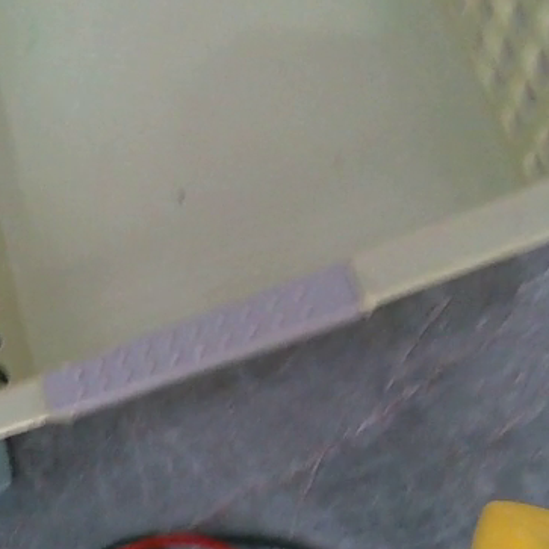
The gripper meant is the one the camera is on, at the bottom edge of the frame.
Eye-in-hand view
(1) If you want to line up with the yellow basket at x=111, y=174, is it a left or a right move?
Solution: For the yellow basket at x=111, y=174, it's left.
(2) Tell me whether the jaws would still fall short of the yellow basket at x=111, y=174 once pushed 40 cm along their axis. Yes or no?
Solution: no
